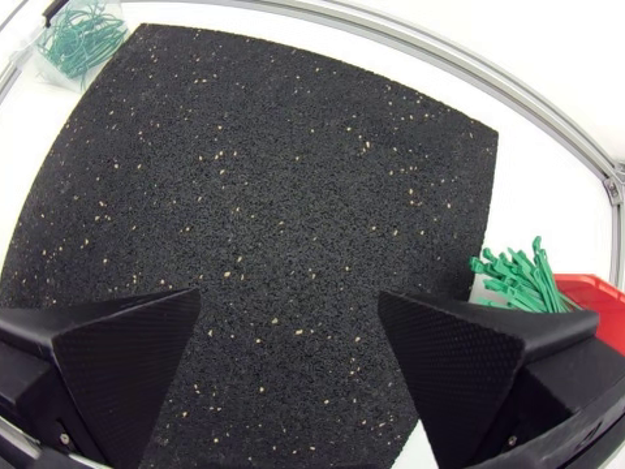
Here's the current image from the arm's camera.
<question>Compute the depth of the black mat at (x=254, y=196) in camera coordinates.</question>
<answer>The black mat at (x=254, y=196) sits about 11.9 inches away.</answer>
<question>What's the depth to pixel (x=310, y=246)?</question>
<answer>Roughly 11.7 inches from the viewpoint.</answer>
